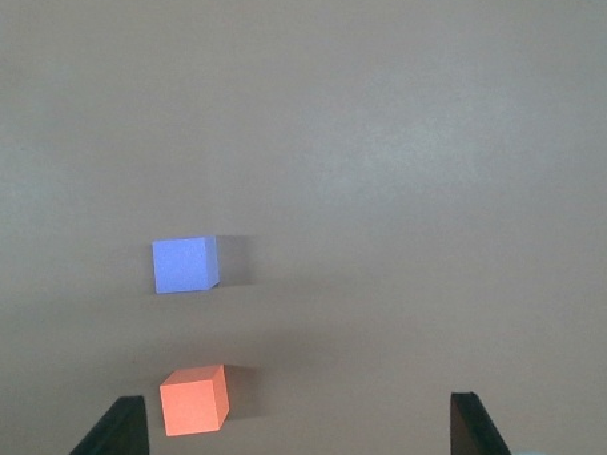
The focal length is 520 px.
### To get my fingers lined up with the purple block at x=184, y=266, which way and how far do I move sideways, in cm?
15.4 centimetres left

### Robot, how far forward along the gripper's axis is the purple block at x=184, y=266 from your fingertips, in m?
Roughly 0.417 metres

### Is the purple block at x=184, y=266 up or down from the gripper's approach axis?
Down

